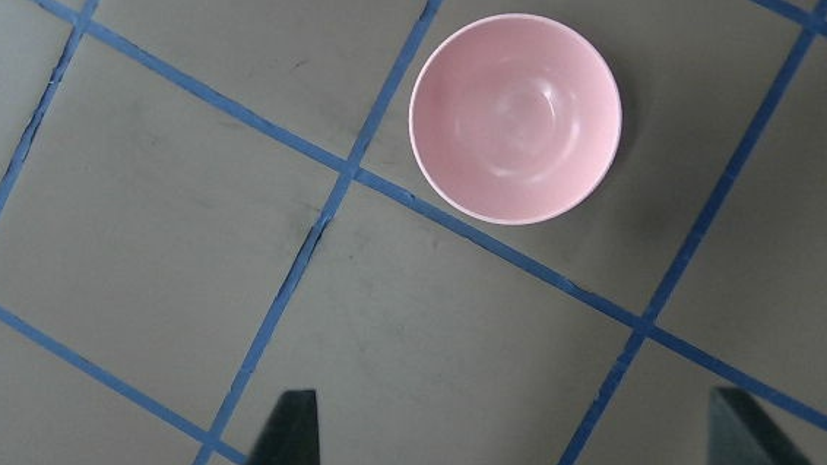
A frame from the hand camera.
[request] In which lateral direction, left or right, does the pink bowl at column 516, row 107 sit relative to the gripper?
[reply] right
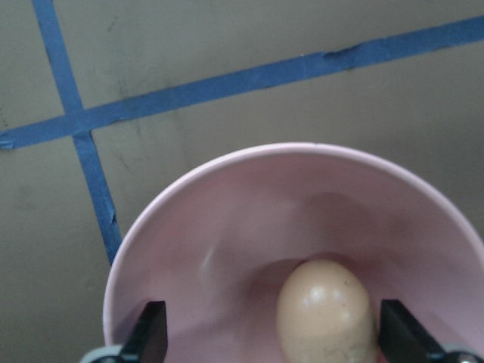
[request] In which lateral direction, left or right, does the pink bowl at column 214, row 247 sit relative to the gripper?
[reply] left
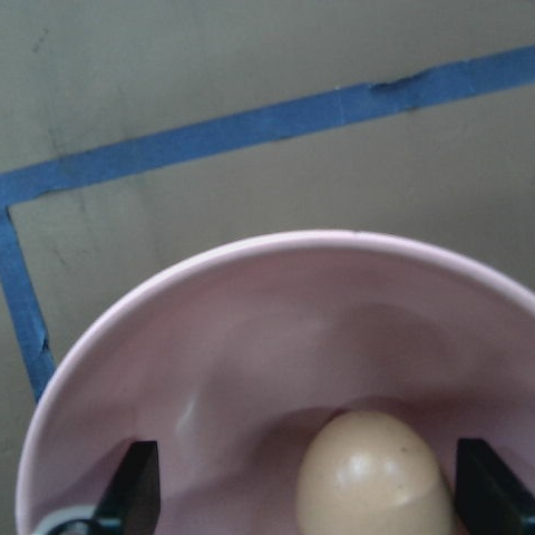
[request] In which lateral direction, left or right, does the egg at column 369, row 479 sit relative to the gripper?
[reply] right
